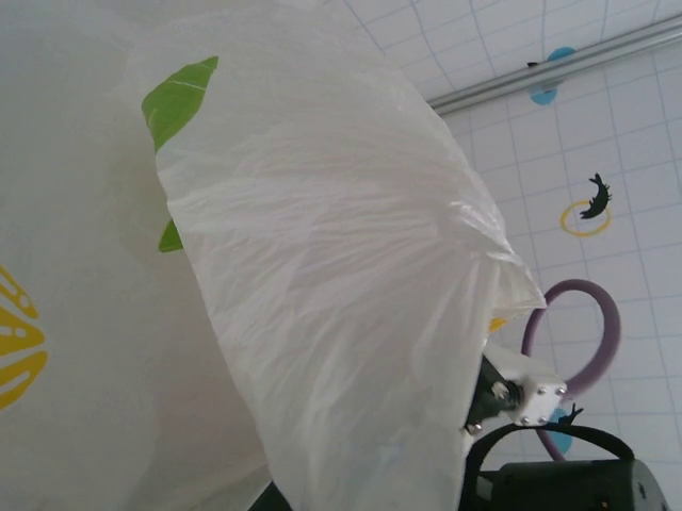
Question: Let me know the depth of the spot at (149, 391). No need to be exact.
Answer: 0.24 metres.

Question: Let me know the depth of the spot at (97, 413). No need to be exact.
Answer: 0.22 metres.

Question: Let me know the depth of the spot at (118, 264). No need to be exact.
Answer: 0.26 metres.

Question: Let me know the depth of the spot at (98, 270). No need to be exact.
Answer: 0.25 metres.

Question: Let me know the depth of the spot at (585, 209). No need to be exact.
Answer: 0.76 metres.

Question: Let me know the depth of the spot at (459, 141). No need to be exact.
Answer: 0.88 metres.

